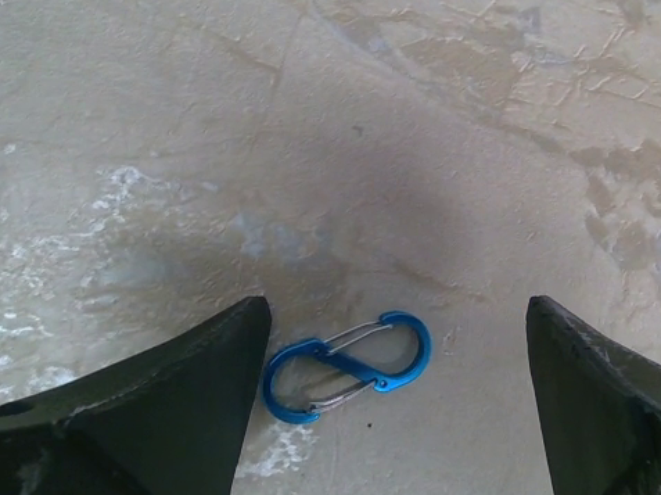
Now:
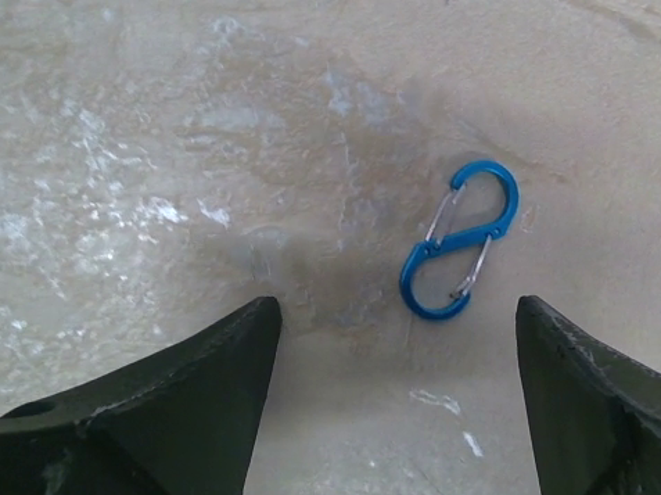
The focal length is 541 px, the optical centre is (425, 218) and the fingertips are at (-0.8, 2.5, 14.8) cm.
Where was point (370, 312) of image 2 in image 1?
[293, 454]
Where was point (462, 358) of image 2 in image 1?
[391, 489]
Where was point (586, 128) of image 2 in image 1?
[503, 246]
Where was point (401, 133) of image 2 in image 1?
[317, 271]
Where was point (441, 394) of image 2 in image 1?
out of view
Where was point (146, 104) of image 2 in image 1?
[37, 268]
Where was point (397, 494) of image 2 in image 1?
out of view
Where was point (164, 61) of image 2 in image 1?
[56, 220]
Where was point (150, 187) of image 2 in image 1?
[44, 357]
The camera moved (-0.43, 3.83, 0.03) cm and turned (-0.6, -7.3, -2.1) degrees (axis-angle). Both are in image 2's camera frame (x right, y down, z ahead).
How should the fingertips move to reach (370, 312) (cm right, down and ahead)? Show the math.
Same point in image 1: (293, 454)
Lens distortion: small
Without the rotation = (293, 454) rotated by (0.6, 7.3, 2.1) degrees = (356, 438)
Disparity in y = 438 - 312 = 126 px
Pixels from centre = 438 - 218 = 220 px
Depth = (focal length · move down - pixels from centre · move ahead) / disparity = (541 · 3.83 - 220 · 0.03) / 126 = (2072.03 - 6.6) / 126 = 2065.43 / 126 = 16.4 cm
Right of the camera = (x - centre x) · depth / focal length = (370 - 425) · 16.4 / 541 = -1.7 cm
Down from the camera = (y - centre y) · depth / focal length = (312 - 218) · 16.4 / 541 = 2.8 cm
From the fingertips = (right, down, depth) - fingertips = (-1.7, 2.8, 16.4) - (-0.8, 2.5, 14.8) = (-0.9, 0.3, 1.6) cm
If I closed now, would that point be between the fingertips? maybe
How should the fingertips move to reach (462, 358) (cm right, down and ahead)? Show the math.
Same point in image 1: (391, 489)
Lens distortion: small
Without the rotation = (391, 489) rotated by (0.6, 7.3, 2.1) degrees = (450, 482)
Disparity in y = 482 - 358 = 124 px
Pixels from centre = 482 - 218 = 264 px
Depth = (focal length · move down - pixels from centre · move ahead) / disparity = (541 · 3.83 - 264 · 0.03) / 124 = (2072.03 - 7.92) / 124 = 2064.11 / 124 = 16.6 cm
Right of the camera = (x - centre x) · depth / focal length = (462 - 425) · 16.6 / 541 = 1.1 cm
Down from the camera = (y - centre y) · depth / focal length = (358 - 218) · 16.6 / 541 = 4.3 cm
From the fingertips = (right, down, depth) - fingertips = (1.1, 4.3, 16.6) - (-0.8, 2.5, 14.8) = (1.9, 1.8, 1.8) cm
If I closed now, would that point be between the fingertips? no
